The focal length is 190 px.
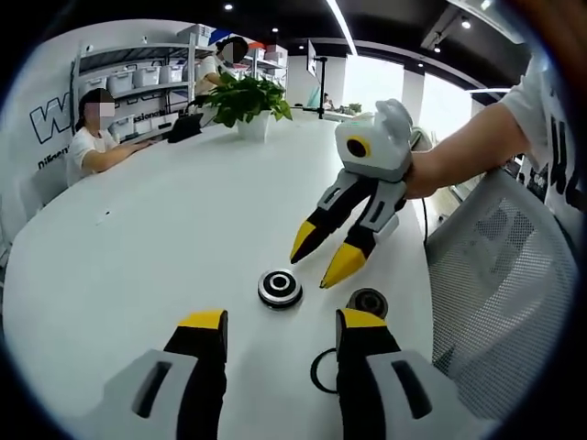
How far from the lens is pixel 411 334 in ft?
0.498

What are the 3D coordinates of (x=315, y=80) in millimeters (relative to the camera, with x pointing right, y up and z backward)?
(667, 3785, -4091)

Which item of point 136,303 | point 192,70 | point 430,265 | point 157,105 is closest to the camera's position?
point 136,303

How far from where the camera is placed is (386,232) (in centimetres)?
16.9

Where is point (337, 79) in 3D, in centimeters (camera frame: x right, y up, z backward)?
(125.1, 381.9, -400.2)

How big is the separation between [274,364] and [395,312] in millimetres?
138

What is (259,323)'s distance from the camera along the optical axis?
166 mm

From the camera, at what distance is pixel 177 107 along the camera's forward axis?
209.6 cm

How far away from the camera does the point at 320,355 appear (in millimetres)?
141

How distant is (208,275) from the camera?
0.676 feet

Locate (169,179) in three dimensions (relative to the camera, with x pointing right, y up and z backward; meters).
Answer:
(-0.313, 0.114, -0.422)

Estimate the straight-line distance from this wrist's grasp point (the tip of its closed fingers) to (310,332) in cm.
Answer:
6.5

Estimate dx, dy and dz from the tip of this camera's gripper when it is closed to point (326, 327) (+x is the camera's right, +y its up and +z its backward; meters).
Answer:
(0.031, -0.041, -0.049)

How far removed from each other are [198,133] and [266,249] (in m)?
1.004

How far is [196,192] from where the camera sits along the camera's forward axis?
1.192 ft

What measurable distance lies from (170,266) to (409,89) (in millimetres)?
5772

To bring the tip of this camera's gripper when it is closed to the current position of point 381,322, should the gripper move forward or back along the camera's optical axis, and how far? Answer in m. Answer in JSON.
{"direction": "back", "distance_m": 0.031}

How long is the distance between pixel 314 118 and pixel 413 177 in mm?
1737

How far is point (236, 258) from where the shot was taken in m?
0.231

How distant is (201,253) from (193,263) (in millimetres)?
20

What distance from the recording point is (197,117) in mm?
860

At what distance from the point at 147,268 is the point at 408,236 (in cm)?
40.1

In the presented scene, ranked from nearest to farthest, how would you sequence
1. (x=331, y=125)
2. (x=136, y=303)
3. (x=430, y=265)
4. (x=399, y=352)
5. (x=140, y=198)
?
(x=399, y=352)
(x=136, y=303)
(x=430, y=265)
(x=140, y=198)
(x=331, y=125)

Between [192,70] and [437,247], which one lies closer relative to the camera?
[437,247]

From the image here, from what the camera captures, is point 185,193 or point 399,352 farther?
point 185,193

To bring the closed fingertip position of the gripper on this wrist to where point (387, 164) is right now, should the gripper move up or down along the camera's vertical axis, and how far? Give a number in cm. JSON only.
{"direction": "up", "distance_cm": 11.6}

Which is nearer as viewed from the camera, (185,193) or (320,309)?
(320,309)
